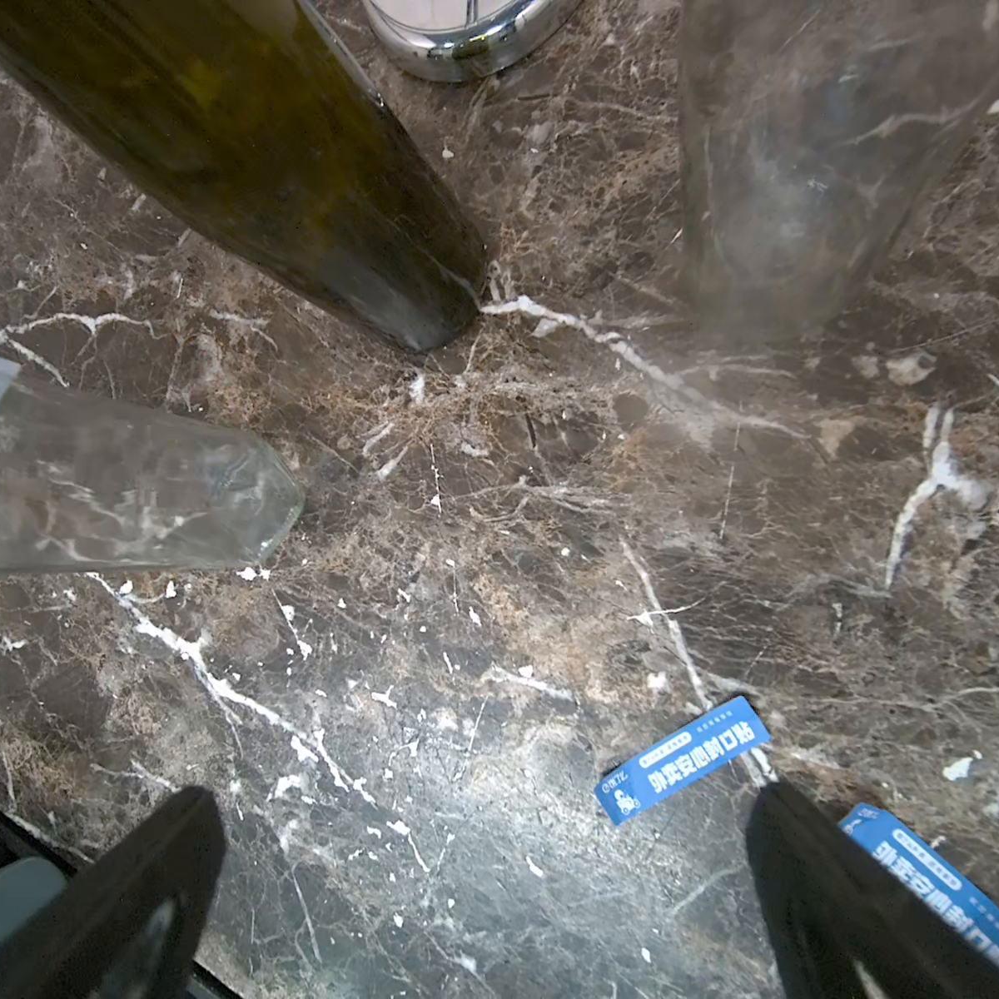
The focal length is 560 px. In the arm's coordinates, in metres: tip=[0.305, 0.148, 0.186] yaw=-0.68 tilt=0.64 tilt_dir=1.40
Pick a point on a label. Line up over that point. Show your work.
Label: pixel (728, 730)
Spot straight below the gripper: (618, 648)
Gap right in the image ≈ 0.047 m
Gap up in the image ≈ -0.029 m
Image right, in the arm's axes = (cos(yaw), sin(yaw)) = (cos(-0.68), sin(-0.68)) = (0.778, -0.629)
Image up, in the arm's axes = (-sin(yaw), cos(yaw)) = (0.629, 0.778)
Move = gap right × image right + gap up × image up = 0.047 × (0.778, -0.629) + (-0.029) × (0.629, 0.778) = (0.018, -0.052) m
New position = tip + move = (0.305, 0.148) + (0.018, -0.052) = (0.323, 0.096) m
Length of the move = √(0.018² + (-0.052)²) = 0.055 m
Lined up to begin with (within 0.02 m)? 0.055 ≥ 0.02, so no
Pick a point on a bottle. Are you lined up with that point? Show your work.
Bottle: pixel (223, 95)
Spot straight below the gripper: (618, 648)
Gap right in the image ≈ -0.077 m
Gap up in the image ≈ 0.150 m
Image right, in the arm's axes = (cos(yaw), sin(yaw)) = (cos(-0.68), sin(-0.68)) = (0.778, -0.629)
Image up, in the arm's axes = (-sin(yaw), cos(yaw)) = (0.629, 0.778)
Move = gap right × image right + gap up × image up = -0.077 × (0.778, -0.629) + 0.150 × (0.629, 0.778) = (0.034, 0.165) m
New position = tip + move = (0.305, 0.148) + (0.034, 0.165) = (0.339, 0.313) m
Length of the move = √(0.034² + 0.165²) = 0.168 m
Lined up (within 0.02 m)? 0.168 ≥ 0.02, so no
